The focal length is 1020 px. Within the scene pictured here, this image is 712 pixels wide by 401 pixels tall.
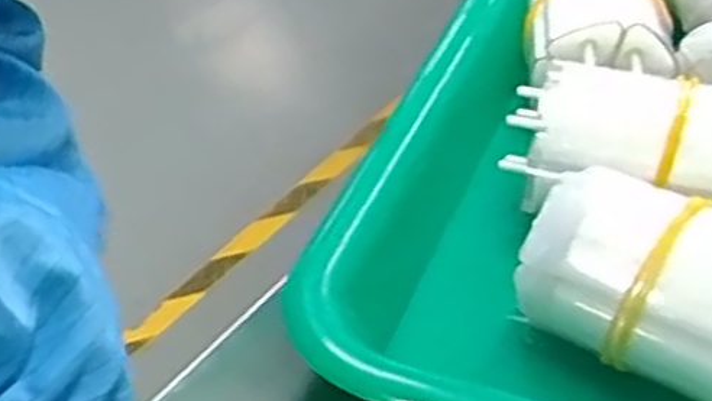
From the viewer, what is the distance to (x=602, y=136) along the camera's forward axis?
24.7 centimetres

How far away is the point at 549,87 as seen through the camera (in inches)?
10.15

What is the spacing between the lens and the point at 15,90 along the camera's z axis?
1.012 ft

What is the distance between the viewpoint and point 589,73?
10.29 inches

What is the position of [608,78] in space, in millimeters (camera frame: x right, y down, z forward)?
(63, -30, 260)

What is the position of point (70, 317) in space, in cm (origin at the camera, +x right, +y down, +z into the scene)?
(-5.7, 2.3, 20.0)

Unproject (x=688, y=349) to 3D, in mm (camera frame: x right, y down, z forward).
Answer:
(67, 30, 209)

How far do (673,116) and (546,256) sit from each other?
0.051 meters

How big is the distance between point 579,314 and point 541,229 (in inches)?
0.79

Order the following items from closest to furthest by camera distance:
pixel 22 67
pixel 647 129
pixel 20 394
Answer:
pixel 20 394 → pixel 647 129 → pixel 22 67

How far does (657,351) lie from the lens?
0.215 m

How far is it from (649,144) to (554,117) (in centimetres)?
2.4

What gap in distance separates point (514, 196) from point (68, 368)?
125 millimetres

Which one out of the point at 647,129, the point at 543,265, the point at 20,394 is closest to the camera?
the point at 20,394

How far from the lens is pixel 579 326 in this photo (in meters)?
0.224

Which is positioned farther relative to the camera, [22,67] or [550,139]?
[22,67]

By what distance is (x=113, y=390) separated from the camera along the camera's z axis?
20.7cm

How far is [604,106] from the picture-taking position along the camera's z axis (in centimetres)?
25.0

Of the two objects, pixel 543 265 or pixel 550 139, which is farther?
pixel 550 139

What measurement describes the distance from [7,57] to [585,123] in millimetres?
171

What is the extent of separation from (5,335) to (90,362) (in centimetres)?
1.9

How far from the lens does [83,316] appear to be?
0.658 ft

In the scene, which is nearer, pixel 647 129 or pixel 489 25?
pixel 647 129
